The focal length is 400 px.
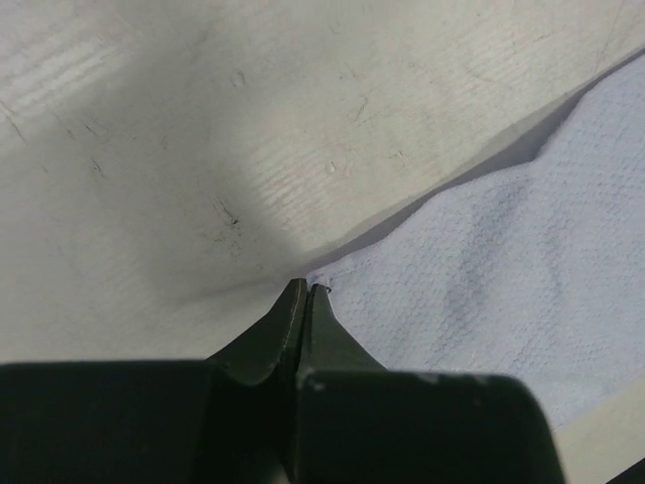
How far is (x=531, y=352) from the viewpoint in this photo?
0.222 m

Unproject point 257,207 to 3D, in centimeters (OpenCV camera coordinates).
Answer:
(-2.2, -1.4, 14.0)

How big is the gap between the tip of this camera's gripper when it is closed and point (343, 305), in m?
0.026

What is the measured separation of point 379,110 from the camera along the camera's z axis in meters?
0.139

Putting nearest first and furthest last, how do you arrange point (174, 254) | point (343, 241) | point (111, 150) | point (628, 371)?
1. point (111, 150)
2. point (174, 254)
3. point (343, 241)
4. point (628, 371)

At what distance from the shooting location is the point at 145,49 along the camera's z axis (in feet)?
0.358

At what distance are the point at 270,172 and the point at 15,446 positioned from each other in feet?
0.374

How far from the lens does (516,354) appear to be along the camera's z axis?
0.219 meters

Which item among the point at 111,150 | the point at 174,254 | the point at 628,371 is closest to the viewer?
the point at 111,150

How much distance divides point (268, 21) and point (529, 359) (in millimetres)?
217

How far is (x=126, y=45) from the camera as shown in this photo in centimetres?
10.7

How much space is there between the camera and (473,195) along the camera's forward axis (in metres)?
0.166

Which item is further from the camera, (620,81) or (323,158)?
(620,81)

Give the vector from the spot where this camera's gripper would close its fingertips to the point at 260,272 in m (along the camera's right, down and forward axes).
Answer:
(-0.018, -0.007, 0.003)

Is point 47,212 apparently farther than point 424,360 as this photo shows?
No

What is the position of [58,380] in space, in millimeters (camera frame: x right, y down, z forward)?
(-22, 11, 33)

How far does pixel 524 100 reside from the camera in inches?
6.13

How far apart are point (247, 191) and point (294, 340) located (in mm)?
64

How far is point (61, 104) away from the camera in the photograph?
108 millimetres

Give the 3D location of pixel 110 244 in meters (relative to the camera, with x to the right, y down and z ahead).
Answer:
(-0.069, -0.001, 0.129)

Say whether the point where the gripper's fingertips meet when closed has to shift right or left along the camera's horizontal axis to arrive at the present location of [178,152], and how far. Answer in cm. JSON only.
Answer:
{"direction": "left", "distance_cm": 3.9}

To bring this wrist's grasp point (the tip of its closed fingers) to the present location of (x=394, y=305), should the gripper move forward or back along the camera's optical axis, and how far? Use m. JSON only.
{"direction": "forward", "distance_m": 0.028}

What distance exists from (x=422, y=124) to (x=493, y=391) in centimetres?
13.0

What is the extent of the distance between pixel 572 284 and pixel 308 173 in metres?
0.164

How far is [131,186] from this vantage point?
124mm

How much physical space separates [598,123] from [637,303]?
0.433ft

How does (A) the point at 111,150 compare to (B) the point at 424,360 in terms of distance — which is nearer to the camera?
(A) the point at 111,150
